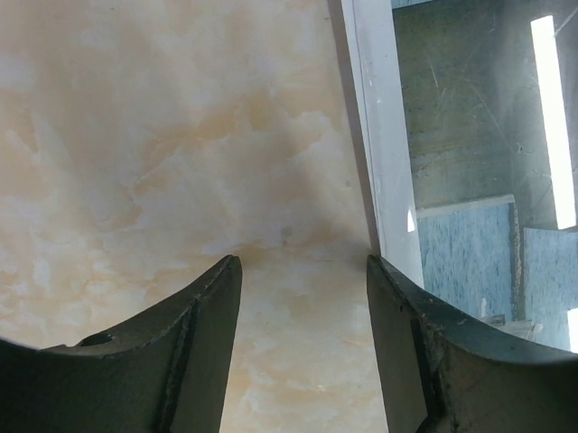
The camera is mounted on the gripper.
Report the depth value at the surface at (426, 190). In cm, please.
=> 13.7 centimeters
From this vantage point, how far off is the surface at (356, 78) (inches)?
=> 5.0 inches
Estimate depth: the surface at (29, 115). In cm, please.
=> 14.2 centimeters
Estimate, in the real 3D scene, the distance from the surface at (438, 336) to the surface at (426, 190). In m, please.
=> 0.074 meters
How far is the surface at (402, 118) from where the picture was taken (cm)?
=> 12.9 centimeters
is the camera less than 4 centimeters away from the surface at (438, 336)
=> no
